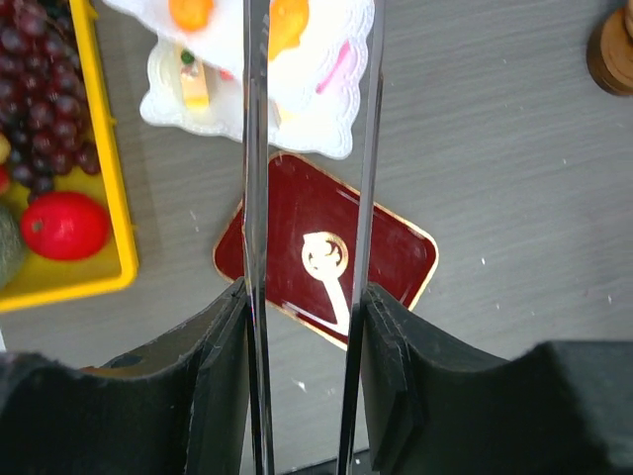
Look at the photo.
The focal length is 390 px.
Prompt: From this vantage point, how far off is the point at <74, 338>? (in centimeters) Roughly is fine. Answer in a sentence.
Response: The range from the camera to the point at <74, 338> is 45 centimeters.

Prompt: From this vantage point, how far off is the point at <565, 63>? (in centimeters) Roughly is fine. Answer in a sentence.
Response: The range from the camera to the point at <565, 63> is 51 centimeters.

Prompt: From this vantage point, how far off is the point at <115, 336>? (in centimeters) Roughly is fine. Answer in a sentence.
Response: The range from the camera to the point at <115, 336> is 46 centimeters.

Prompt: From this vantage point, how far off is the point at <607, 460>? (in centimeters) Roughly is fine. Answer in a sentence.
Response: The range from the camera to the point at <607, 460> is 3 centimeters.

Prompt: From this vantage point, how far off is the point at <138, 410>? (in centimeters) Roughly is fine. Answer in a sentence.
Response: The range from the camera to the point at <138, 410> is 5 centimeters.

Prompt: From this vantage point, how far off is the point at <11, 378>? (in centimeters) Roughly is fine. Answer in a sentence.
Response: The range from the camera to the point at <11, 378> is 3 centimeters.

